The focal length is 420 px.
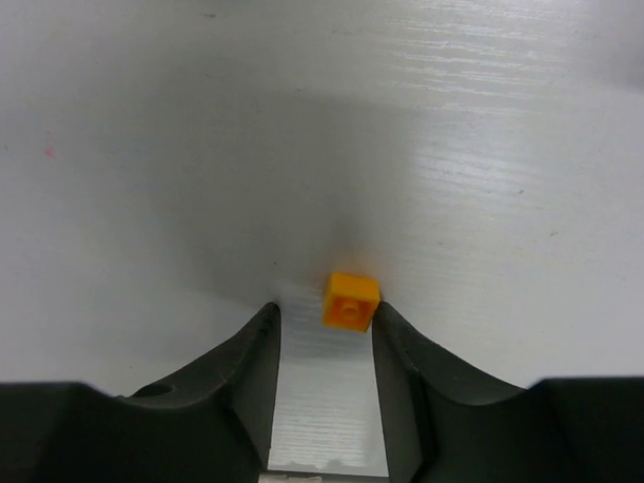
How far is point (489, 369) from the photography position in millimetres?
167

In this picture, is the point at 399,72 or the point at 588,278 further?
the point at 588,278

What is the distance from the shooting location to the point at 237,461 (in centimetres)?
7.5

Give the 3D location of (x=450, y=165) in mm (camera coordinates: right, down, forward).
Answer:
(36, -21, 116)

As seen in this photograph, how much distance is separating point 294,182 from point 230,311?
0.058m

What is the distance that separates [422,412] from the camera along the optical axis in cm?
7.0

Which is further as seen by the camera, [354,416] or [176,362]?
[354,416]

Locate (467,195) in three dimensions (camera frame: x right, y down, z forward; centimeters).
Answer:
(4.3, -1.3, 12.1)

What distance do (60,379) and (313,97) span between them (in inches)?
6.35

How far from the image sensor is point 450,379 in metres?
0.078

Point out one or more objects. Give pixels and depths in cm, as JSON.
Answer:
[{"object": "small orange brick", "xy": [350, 300], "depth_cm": 13.4}]

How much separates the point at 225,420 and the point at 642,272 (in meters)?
0.143

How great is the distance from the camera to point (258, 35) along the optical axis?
9.8 cm

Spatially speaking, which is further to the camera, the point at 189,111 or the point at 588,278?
the point at 588,278

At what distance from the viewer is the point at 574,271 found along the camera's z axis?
136mm

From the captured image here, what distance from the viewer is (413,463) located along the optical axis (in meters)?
0.076

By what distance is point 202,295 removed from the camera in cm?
14.7

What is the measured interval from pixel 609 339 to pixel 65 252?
0.199 metres
